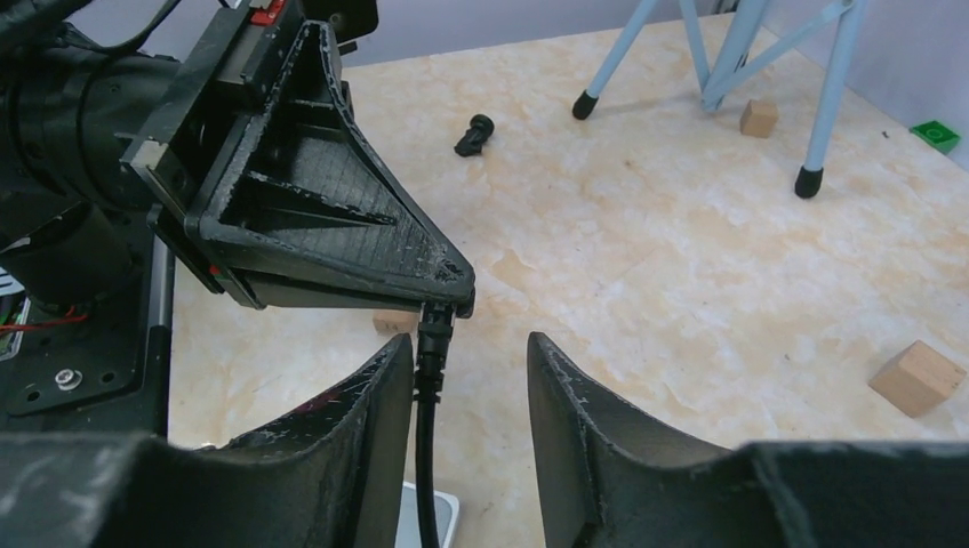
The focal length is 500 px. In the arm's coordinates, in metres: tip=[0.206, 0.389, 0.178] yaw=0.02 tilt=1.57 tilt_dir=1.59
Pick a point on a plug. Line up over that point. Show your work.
Plug: at (432, 329)
Spot straight below the gripper: (462, 505)
Error right in the image ≈ -0.013 m
Error up in the image ≈ 0.008 m
Image right, in the arm's axes = (cos(yaw), sin(yaw)) = (cos(0.02), sin(0.02)) = (1.000, 0.020)
Image up, in the arm's axes = (-sin(yaw), cos(yaw)) = (-0.020, 1.000)
Move = error right × image right + error up × image up = -0.013 × (1.000, 0.020) + 0.008 × (-0.020, 1.000) = (-0.013, 0.008) m
Target = tip + move = (0.206, 0.389) + (-0.013, 0.008) = (0.193, 0.397) m
Distance to move = √((-0.013)² + 0.008²) = 0.015 m
Lined up to begin with (within 0.02 m)? 0.015 < 0.02, so yes
